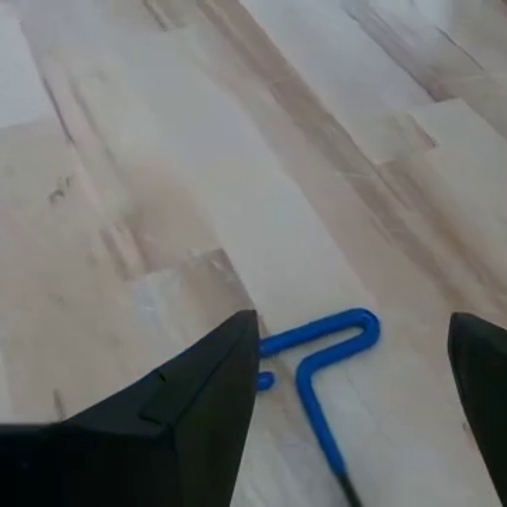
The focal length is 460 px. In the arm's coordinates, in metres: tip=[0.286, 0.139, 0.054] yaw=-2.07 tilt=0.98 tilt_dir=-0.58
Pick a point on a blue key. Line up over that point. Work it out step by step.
Blue key: at (316, 358)
Going straight down, the gripper lands at: (322, 413)
Offset right in the image: about -0.003 m
Offset up in the image: about 0.020 m
Image right, in the arm's axes = (cos(yaw), sin(yaw)) = (cos(-2.07), sin(-2.07)) = (-0.479, -0.878)
Image up, in the arm's axes = (-sin(yaw), cos(yaw)) = (0.878, -0.479)
Move = offset right * image right + offset up * image up = -0.003 * (-0.479, -0.878) + 0.020 * (0.878, -0.479) = (0.019, -0.007) m
Target = tip + move = (0.286, 0.139) + (0.019, -0.007) = (0.305, 0.132) m
Length of the move = sqrt(0.019^2 + (-0.007)^2) = 0.02025 m
Lined up to begin with (within 0.02 m)? 0.02025 >= 0.02, so no
